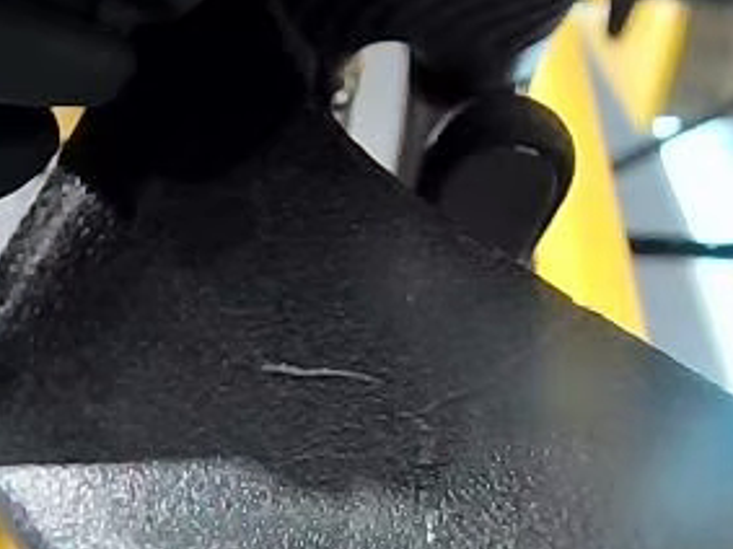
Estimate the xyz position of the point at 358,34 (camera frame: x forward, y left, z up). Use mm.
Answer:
(88, 1, 25)

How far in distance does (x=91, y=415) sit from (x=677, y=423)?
0.049 m

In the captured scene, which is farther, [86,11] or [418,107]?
[418,107]

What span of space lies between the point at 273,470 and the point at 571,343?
0.087 ft

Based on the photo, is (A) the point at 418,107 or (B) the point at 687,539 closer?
(B) the point at 687,539

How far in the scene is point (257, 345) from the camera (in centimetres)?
7.0

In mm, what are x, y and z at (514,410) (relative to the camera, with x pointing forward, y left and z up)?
(67, -12, -11)

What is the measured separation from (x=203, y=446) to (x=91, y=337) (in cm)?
1.6

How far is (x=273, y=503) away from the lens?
0.064 metres

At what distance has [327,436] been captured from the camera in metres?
0.067

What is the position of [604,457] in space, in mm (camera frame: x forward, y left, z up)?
(65, -18, -14)

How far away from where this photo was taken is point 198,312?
0.236ft

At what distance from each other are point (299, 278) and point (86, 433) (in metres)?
0.025

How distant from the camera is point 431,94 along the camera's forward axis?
0.346ft

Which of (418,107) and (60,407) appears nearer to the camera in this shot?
(60,407)

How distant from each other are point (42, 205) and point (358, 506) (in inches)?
1.81

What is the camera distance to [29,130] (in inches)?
2.40

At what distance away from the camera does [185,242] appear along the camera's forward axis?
0.248 feet

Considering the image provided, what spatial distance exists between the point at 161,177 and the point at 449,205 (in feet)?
0.157

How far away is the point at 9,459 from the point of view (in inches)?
2.72

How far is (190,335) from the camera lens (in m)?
0.071
